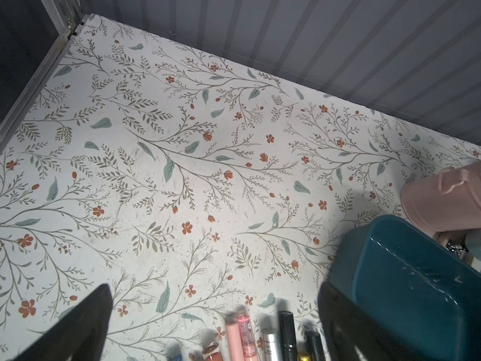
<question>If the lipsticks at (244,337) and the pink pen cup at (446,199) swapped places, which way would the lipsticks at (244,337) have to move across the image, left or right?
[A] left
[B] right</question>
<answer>B</answer>
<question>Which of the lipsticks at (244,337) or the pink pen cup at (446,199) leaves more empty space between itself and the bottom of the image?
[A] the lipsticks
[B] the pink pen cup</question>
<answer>B</answer>
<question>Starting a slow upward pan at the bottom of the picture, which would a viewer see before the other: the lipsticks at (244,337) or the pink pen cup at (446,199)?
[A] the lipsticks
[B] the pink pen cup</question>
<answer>A</answer>
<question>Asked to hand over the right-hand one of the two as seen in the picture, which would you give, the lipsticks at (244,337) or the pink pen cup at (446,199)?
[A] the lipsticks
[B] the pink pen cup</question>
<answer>B</answer>
